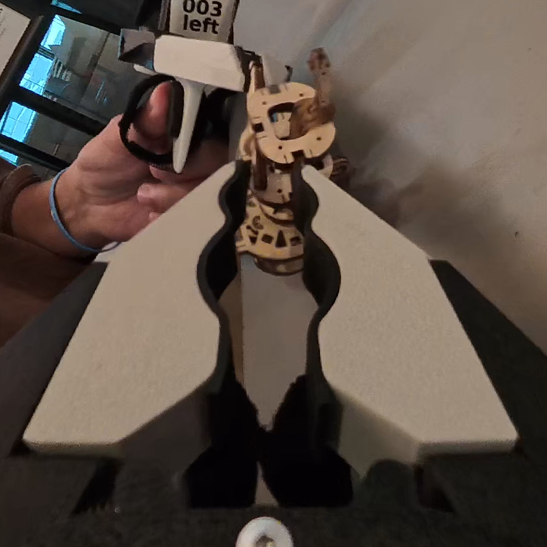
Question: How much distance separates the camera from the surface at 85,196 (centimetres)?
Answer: It's roughly 30.4 cm from the lens.

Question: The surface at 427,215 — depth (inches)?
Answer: Estimated at 6.5 in.

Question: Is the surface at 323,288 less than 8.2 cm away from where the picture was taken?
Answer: no

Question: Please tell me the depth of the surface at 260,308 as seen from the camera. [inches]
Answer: It's about 9.7 in away.

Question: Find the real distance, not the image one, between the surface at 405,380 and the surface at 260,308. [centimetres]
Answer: Around 17.3 cm.

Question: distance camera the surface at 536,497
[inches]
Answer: Its depth is about 2.4 in.

